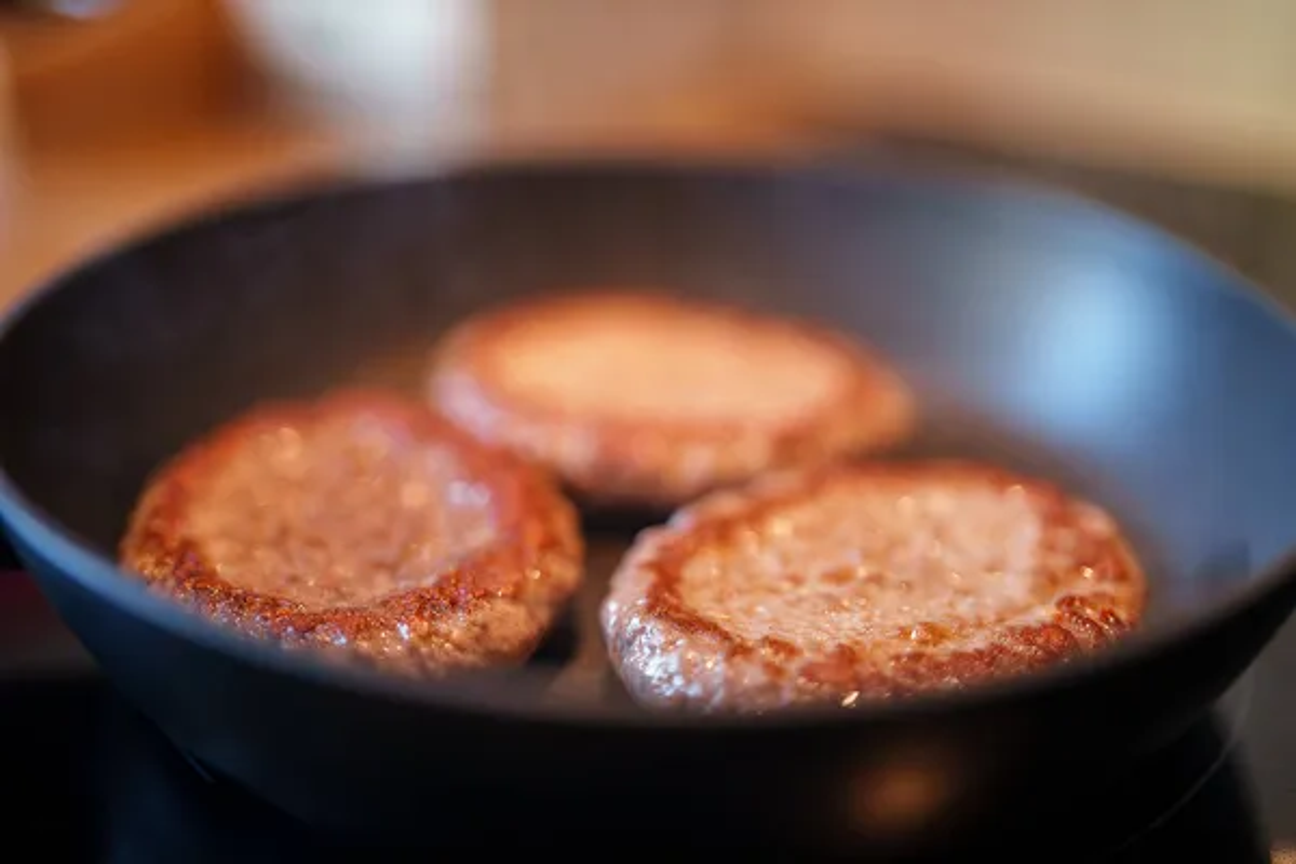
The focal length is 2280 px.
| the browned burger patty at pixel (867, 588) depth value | 41.8 cm. |
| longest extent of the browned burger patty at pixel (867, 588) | 9.7 cm. |
